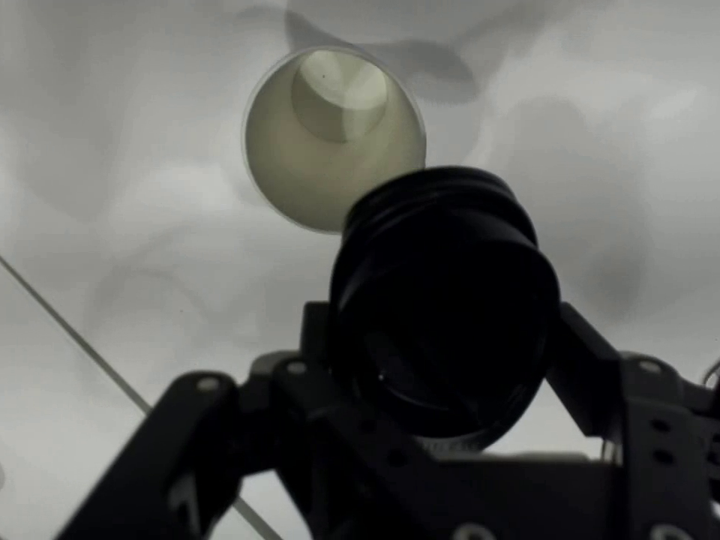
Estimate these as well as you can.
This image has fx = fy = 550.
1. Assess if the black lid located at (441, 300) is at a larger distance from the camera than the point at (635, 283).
no
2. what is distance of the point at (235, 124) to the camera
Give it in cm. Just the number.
30.2
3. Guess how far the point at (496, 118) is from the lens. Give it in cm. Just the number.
30.3
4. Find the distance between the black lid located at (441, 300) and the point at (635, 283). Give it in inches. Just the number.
10.3
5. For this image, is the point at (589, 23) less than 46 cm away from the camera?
yes
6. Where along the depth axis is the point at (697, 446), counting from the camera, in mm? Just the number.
93
